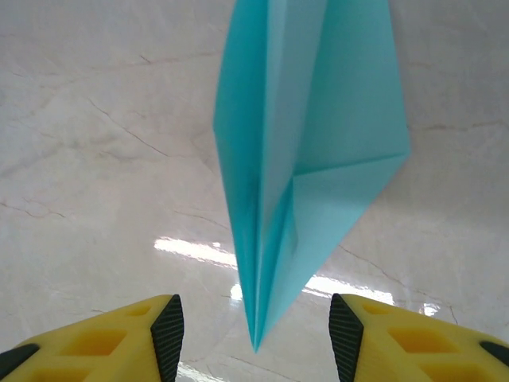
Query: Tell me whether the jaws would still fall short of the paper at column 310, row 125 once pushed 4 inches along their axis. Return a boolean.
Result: False
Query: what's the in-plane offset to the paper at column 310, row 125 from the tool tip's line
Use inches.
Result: Right 1.1 inches, then up 1.4 inches.
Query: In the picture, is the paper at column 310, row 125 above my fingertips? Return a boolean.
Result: True.
